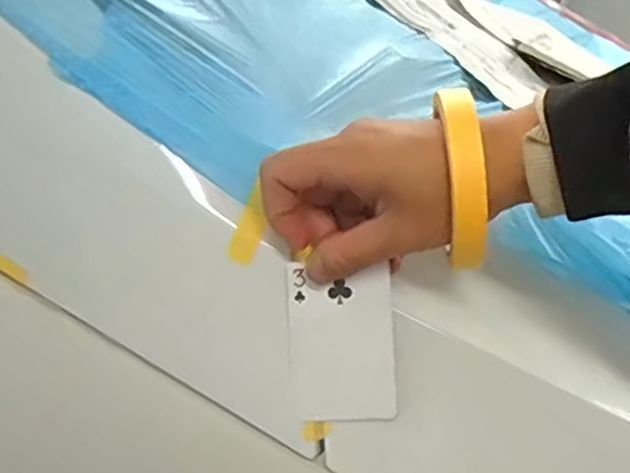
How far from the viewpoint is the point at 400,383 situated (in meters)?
0.36

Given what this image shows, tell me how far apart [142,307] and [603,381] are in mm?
273

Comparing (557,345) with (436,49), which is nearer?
(557,345)

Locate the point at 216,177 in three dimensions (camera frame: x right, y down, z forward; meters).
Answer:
(-0.057, -0.034, 0.384)

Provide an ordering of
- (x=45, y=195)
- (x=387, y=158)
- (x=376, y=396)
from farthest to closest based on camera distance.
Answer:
1. (x=45, y=195)
2. (x=376, y=396)
3. (x=387, y=158)

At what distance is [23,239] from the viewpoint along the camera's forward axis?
38.9cm

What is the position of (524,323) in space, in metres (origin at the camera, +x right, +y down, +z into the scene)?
(0.125, 0.052, 0.388)

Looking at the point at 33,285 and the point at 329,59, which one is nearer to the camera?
the point at 33,285

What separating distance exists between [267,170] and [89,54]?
0.445 ft

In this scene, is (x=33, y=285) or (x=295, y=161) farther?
(x=33, y=285)

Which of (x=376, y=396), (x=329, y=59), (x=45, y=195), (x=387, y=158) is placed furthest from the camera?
(x=329, y=59)

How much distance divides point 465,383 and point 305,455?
3.81 inches

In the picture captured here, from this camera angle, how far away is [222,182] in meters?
0.38

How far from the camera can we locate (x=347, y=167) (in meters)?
0.32

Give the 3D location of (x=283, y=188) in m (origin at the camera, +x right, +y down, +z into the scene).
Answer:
(-0.016, -0.025, 0.339)

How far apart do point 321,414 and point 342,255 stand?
0.09 m

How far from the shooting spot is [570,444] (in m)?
0.36

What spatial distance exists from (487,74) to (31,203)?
470mm

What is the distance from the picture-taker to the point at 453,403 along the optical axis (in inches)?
14.24

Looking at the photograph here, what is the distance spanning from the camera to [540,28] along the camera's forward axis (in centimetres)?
90.9

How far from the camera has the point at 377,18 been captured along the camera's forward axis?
2.041 ft

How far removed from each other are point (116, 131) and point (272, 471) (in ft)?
0.73

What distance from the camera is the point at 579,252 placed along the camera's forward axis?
16.38 inches
